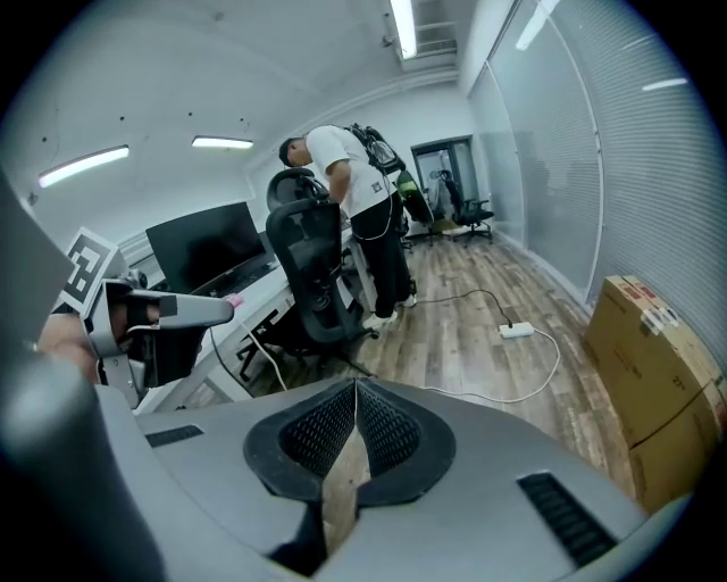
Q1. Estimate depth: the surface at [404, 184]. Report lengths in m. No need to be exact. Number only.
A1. 1.0

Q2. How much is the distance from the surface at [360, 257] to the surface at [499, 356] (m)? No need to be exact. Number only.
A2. 1.2

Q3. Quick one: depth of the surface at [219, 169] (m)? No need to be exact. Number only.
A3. 2.6

